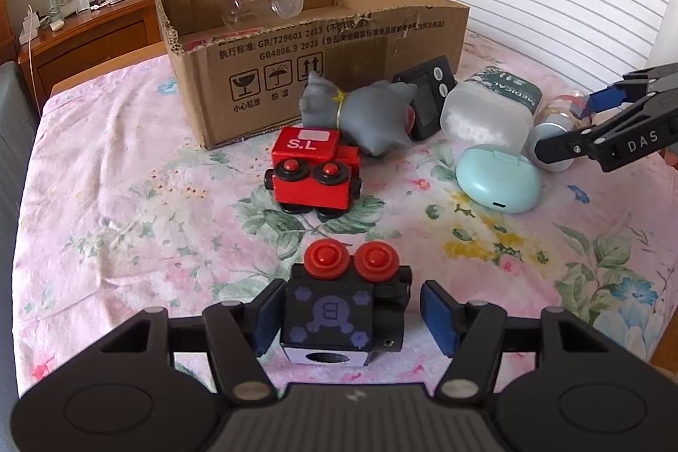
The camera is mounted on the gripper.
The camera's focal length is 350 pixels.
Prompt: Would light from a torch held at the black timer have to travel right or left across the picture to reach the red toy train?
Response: Left.

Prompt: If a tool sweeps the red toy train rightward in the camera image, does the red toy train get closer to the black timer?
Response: Yes.

